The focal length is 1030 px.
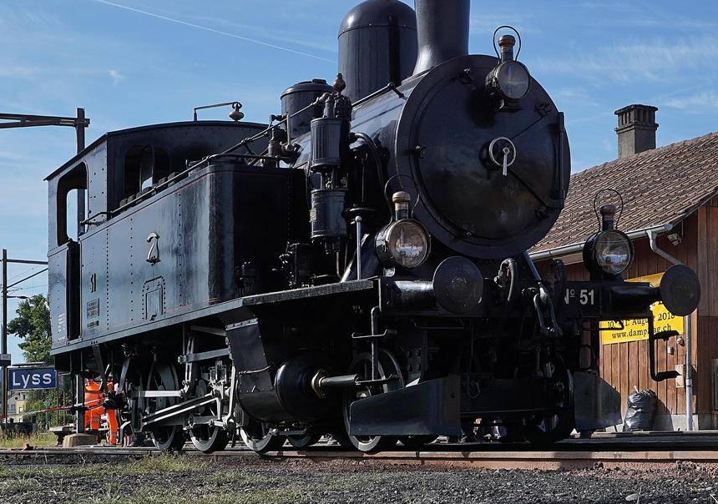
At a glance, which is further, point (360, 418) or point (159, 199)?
point (159, 199)

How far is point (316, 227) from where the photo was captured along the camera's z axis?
733cm

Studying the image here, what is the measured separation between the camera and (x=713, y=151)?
1613 cm

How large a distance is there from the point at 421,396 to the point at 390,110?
2205mm

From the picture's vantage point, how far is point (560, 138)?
26.5 feet

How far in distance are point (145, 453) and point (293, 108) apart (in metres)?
3.60

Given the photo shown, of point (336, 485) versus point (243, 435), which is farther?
point (243, 435)

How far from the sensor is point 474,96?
7.66 m

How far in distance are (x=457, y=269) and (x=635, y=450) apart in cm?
188

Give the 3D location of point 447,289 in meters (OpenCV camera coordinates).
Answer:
(0.55, 0.23, 6.38)

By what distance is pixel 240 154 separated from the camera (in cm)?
980

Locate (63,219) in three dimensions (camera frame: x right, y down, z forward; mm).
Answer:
(-3574, -389, 12409)

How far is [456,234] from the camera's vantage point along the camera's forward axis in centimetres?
751

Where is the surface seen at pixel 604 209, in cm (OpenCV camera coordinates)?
(191, -33, 799)

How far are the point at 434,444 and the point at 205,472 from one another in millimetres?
2726

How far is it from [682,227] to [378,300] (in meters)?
8.49

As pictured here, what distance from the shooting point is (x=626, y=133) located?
2057 centimetres

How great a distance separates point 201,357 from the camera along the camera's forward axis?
346 inches

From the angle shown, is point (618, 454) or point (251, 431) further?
point (251, 431)

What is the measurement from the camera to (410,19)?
9.20m

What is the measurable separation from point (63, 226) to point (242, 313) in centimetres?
551

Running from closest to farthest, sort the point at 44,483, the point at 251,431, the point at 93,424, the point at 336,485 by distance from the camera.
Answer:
the point at 336,485 < the point at 44,483 < the point at 251,431 < the point at 93,424

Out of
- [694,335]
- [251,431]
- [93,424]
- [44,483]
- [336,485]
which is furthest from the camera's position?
[93,424]
